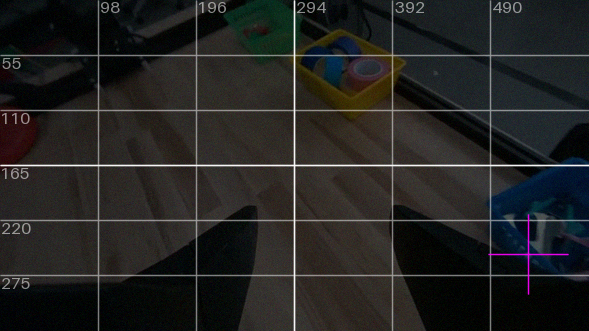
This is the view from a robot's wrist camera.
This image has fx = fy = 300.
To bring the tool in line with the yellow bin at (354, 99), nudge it right.
